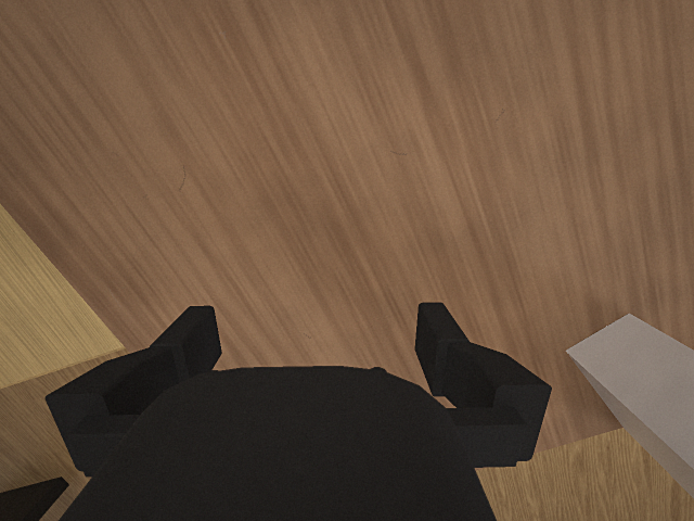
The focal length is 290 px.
Query: is pixel (x=79, y=297) closer than 24 centimeters to the camera
Result: yep
Query: Please tell me the depth of pixel (x=488, y=189) as seen from the camera. Reply in plain English.
Result: Pixel (x=488, y=189) sits 11.0 centimeters from the camera.
Query: Camera-wise, pixel (x=689, y=280) or pixel (x=2, y=516), which is closer? Reply in plain English.
Result: Between pixel (x=689, y=280) and pixel (x=2, y=516), the one that comes first in depth is pixel (x=689, y=280).
Query: What's the distance from my viewpoint to pixel (x=613, y=159)? Reply in plain English.
Result: In this image, the depth of pixel (x=613, y=159) is roughly 10.6 centimeters.
Query: What's the distance from my viewpoint to pixel (x=329, y=198)? Reply in plain English.
Result: Relative to the camera, pixel (x=329, y=198) sits at a depth of 11.2 centimeters.
Query: How far are pixel (x=488, y=189) and pixel (x=79, y=297) from each other? Reply in plain English.
Result: The distance from pixel (x=488, y=189) to pixel (x=79, y=297) is 17.9 centimeters.
Query: the depth at pixel (x=333, y=168)? Reply in plain English.
Result: Relative to the camera, pixel (x=333, y=168) sits at a depth of 10.9 centimeters.
